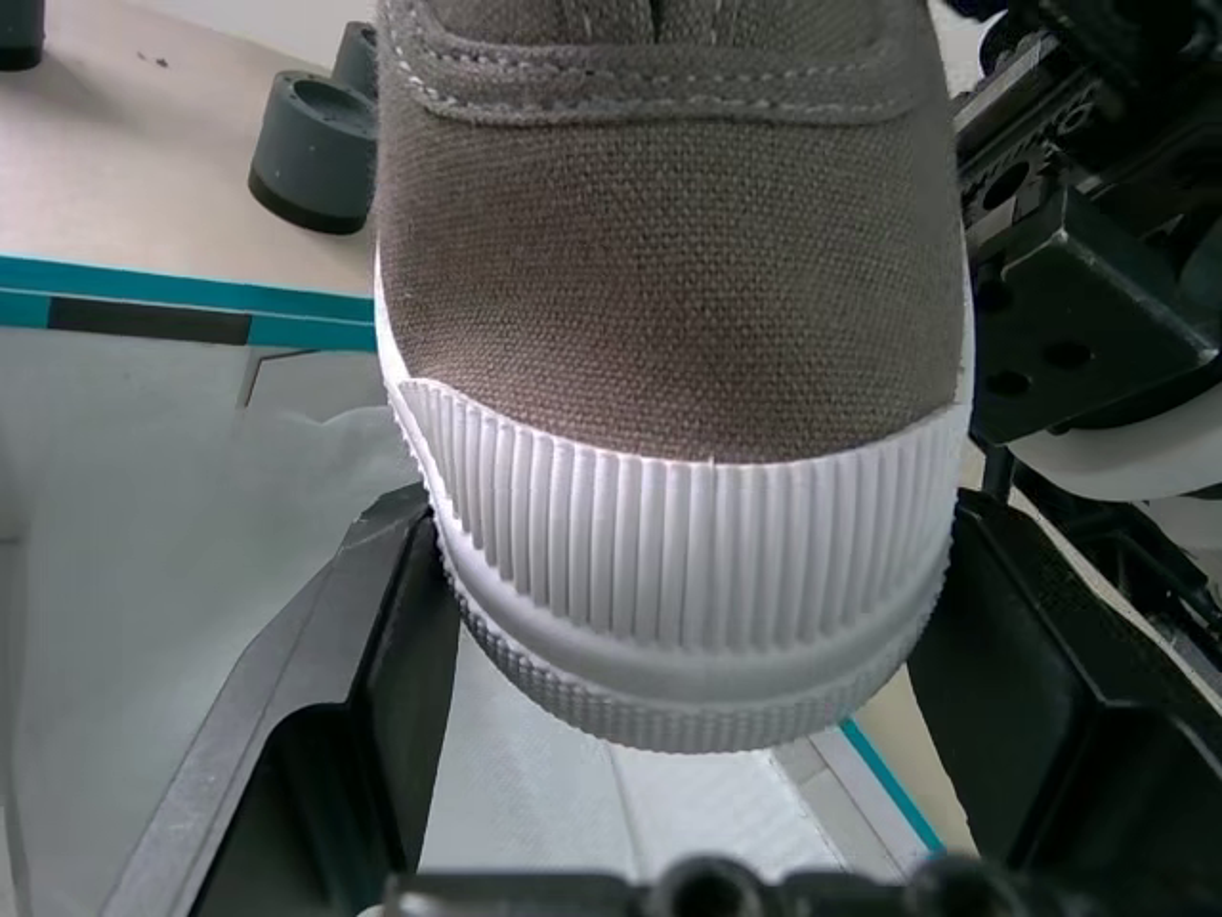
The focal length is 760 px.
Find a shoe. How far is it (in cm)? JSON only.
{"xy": [676, 335], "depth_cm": 5.9}
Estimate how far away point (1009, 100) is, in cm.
10.5
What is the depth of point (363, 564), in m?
0.074
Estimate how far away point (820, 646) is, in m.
0.064
